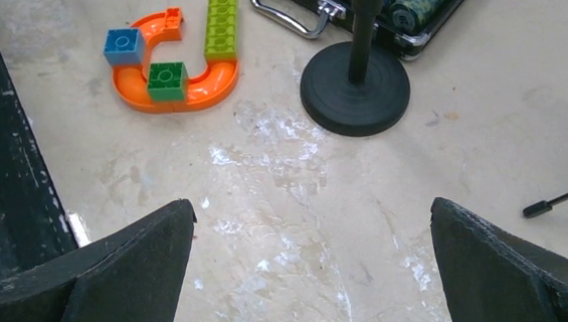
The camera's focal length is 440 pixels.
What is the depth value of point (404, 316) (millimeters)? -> 335 millimeters.
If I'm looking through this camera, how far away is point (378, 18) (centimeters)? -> 43.4 centimeters.
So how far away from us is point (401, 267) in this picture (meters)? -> 0.354 meters.
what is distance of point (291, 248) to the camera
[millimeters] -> 367 millimeters.
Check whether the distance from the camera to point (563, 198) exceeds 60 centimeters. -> Nope.
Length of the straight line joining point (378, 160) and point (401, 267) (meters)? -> 0.100 meters.
